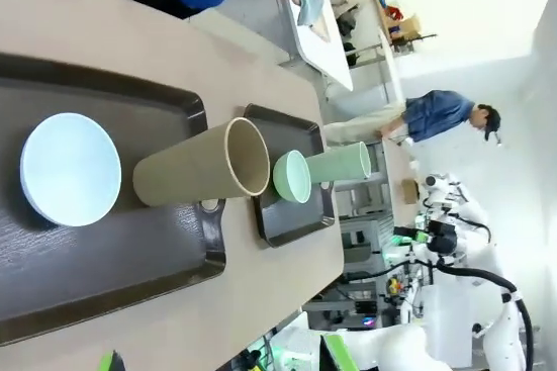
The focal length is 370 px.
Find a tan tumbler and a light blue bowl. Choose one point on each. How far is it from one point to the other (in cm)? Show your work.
Tan tumbler: at (197, 164), depth: about 38.1 cm
Light blue bowl: at (71, 169), depth: about 35.1 cm
Difference across the image: about 13.3 cm
Depth difference = 38.1 - 35.1 = 3.0 cm
Total distance = sqrt(difference across the image^2 + depth difference^2) = sqrt(13.3^2 + 3.0^2) = 13.6 cm
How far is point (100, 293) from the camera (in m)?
0.40
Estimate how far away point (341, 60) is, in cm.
150.5
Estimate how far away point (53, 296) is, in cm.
34.3
